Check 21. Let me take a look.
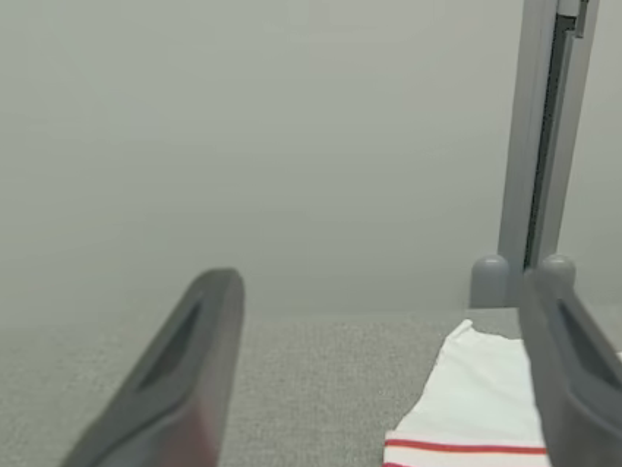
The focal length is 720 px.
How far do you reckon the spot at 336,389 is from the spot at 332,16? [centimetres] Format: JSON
{"answer_cm": 39.0}
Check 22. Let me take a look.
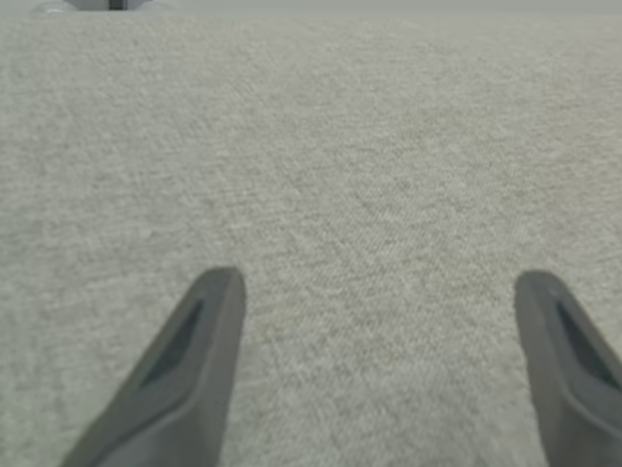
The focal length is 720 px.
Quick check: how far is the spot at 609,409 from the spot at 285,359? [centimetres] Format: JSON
{"answer_cm": 6.1}
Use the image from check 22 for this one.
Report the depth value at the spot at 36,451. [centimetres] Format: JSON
{"answer_cm": 10.7}
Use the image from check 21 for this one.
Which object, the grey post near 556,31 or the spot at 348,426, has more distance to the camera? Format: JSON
{"answer": "grey post near 556,31"}
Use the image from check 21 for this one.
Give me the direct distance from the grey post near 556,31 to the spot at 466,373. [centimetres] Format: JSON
{"answer_cm": 40.9}
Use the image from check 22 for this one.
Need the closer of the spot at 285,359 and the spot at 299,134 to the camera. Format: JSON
{"answer": "spot at 285,359"}
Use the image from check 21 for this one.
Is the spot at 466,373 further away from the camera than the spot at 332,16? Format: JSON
{"answer": false}
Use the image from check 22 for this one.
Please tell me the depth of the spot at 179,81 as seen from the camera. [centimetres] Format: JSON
{"answer_cm": 20.8}
